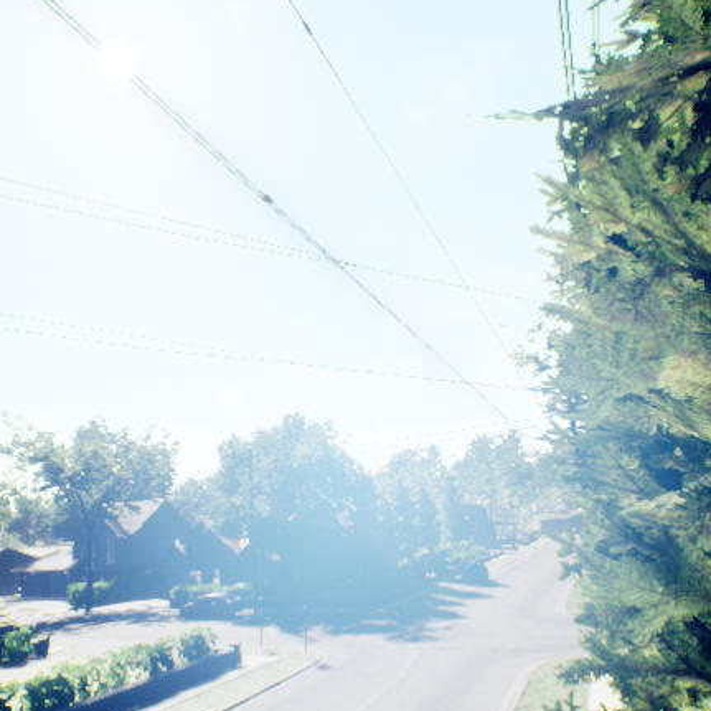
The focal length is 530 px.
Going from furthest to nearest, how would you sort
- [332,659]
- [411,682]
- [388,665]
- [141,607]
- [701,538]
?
1. [141,607]
2. [332,659]
3. [388,665]
4. [411,682]
5. [701,538]

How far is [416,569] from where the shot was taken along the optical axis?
4539 centimetres

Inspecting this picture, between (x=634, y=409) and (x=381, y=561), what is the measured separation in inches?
1611

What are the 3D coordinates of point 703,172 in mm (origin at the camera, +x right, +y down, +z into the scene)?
(1546, -791, 2507)

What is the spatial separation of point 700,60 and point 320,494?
1703 inches

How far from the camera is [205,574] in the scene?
54.0 metres

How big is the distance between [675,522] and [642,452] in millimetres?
4417

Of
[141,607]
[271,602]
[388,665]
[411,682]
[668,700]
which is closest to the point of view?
[668,700]

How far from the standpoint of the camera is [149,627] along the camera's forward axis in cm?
3368

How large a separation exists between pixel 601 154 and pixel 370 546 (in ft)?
129

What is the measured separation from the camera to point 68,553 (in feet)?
224

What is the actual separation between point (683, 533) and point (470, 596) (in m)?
40.6

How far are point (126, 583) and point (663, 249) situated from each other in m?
63.0

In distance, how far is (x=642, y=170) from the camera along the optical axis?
1.25m

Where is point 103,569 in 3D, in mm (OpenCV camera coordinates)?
(-29744, 25417, 58730)

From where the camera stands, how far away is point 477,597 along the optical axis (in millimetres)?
36878

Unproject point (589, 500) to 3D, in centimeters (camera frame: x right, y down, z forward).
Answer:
(329, 208, 730)

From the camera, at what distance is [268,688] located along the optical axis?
18.1m

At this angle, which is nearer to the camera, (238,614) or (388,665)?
(388,665)

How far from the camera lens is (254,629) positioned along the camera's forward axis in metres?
30.4

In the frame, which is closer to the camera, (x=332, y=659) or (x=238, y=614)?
(x=332, y=659)

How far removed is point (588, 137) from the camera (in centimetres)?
300

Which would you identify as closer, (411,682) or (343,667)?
(411,682)
